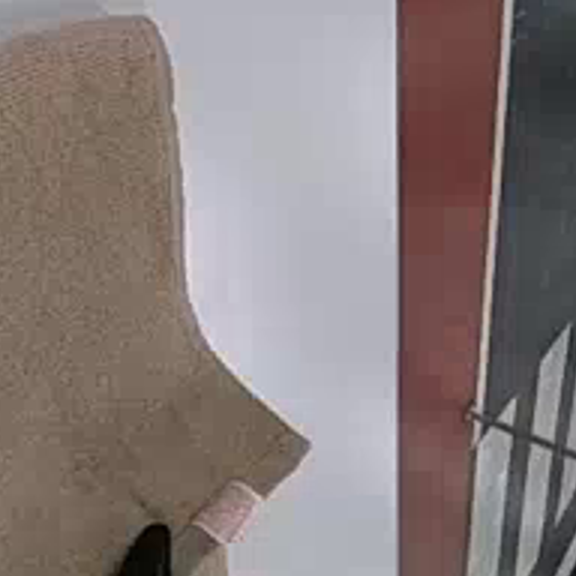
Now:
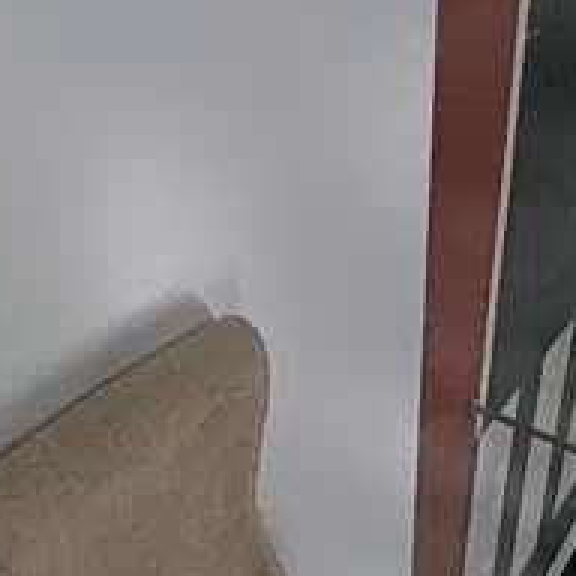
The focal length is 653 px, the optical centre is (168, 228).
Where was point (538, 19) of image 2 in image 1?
[522, 24]
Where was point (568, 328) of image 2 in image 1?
[565, 331]
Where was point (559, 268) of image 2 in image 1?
[553, 272]
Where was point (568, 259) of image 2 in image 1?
[561, 262]
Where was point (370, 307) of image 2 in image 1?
[339, 311]
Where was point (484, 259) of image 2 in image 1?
[476, 264]
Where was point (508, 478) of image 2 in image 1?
[508, 487]
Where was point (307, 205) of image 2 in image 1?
[265, 206]
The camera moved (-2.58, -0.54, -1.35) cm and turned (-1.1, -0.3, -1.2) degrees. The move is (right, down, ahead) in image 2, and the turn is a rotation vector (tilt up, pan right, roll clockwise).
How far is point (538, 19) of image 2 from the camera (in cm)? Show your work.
Same point in image 1: (522, 24)
Lens distortion: small
Without the rotation = (522, 24) rotated by (1.1, 0.3, 1.2) degrees = (533, 17)
Parallax in x = 533 − 538 = -5 px, too small to triangulate
Depth ≈ 268.1 cm
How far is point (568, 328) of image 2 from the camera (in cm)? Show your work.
Same point in image 1: (565, 331)
Lens distortion: small
Without the rotation = (565, 331) rotated by (1.1, 0.3, 1.2) degrees = (566, 327)
Parallax in x = 566 − 568 = -2 px, too small to triangulate
Depth ≈ 414.8 cm
